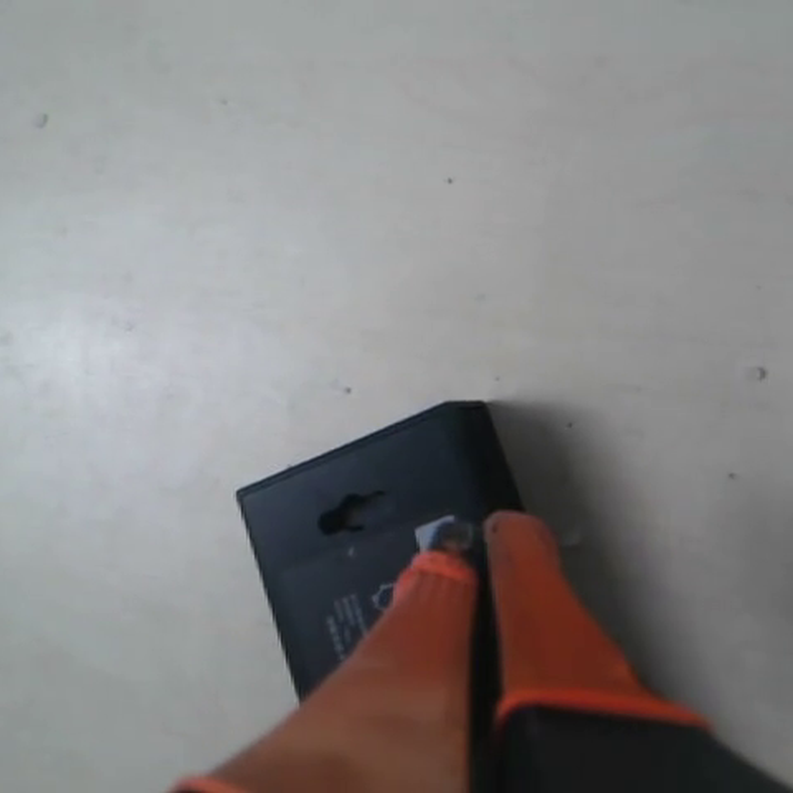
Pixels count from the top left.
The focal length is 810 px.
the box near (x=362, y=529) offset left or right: 1 inch to the left
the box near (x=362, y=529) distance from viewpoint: 6 inches
